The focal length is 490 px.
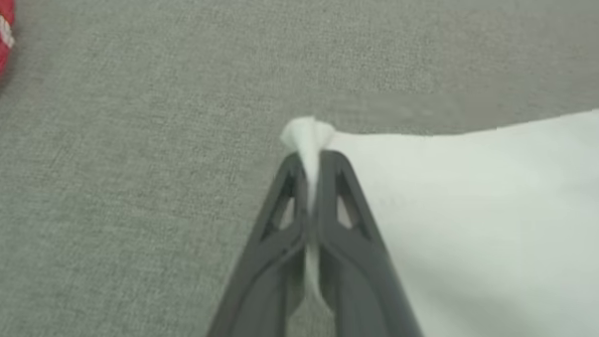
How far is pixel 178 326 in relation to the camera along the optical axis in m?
0.156

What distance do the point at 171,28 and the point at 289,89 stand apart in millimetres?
77

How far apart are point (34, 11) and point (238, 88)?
0.131m

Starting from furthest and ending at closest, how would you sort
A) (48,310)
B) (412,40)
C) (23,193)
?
(412,40)
(23,193)
(48,310)

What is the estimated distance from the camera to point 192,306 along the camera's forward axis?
0.524 ft

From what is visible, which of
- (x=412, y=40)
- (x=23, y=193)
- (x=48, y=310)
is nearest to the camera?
(x=48, y=310)

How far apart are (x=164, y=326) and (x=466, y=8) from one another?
246 mm

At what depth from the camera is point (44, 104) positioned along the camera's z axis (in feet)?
0.696

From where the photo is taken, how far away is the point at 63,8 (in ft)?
0.855

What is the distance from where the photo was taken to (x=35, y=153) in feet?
0.640

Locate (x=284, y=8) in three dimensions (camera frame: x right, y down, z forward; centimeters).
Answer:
(-0.8, -9.1, 27.2)

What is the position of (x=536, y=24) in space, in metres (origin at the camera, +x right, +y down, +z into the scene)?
(0.141, -0.086, 0.280)

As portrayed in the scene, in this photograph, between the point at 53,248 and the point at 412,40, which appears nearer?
the point at 53,248

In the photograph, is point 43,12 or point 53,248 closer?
point 53,248

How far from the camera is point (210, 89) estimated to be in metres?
0.222

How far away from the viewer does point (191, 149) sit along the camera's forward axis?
7.85 inches

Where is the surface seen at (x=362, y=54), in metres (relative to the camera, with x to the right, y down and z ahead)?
(0.032, -0.059, 0.246)

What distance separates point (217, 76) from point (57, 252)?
0.105 m

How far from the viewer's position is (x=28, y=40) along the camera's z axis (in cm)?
24.2

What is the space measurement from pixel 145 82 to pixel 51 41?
6.1 centimetres

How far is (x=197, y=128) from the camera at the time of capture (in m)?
0.207

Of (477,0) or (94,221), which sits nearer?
(94,221)

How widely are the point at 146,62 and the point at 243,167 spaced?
0.267ft
